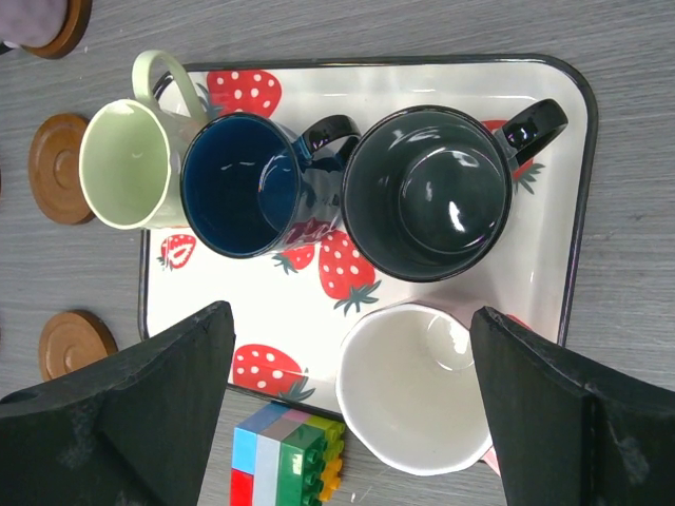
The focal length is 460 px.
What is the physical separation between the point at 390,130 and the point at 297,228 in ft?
0.270

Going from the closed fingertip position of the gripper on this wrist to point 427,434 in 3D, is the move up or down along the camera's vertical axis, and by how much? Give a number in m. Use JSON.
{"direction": "down", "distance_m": 0.073}

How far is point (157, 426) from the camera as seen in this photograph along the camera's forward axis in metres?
0.094

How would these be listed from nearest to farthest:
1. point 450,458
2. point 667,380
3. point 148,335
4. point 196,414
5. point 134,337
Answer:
point 196,414 < point 450,458 < point 667,380 < point 148,335 < point 134,337

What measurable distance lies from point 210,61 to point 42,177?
0.232 metres

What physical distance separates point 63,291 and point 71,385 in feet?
1.565

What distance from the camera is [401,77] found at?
1.034 ft

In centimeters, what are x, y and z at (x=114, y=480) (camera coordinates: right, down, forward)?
(-3.8, 3.9, 7.8)

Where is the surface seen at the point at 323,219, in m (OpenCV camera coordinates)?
(-0.009, -0.023, 0.314)

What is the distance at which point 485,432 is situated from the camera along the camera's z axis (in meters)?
0.205

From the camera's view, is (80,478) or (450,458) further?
(450,458)

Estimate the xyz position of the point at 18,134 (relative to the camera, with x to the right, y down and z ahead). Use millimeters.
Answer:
(-345, -129, 509)

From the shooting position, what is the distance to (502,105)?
0.292 m

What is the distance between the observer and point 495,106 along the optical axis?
29.4cm

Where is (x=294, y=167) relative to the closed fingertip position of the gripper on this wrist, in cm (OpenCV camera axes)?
(-2.9, -7.0, 11.8)

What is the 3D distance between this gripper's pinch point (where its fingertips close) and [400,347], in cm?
11.9

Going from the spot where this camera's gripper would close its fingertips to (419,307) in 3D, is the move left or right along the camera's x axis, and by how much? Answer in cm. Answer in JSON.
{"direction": "right", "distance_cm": 3.4}

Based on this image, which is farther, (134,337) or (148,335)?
(134,337)

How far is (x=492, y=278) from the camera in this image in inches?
12.00

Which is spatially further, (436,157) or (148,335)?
(148,335)

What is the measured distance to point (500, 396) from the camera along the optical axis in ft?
0.380

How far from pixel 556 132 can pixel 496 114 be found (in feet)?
0.229

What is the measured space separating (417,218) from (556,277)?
9.8cm

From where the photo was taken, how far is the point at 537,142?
0.755 feet

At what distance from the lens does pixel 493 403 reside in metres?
0.123

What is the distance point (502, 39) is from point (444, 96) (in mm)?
51

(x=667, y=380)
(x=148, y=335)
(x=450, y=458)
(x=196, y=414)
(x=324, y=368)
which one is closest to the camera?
(x=196, y=414)
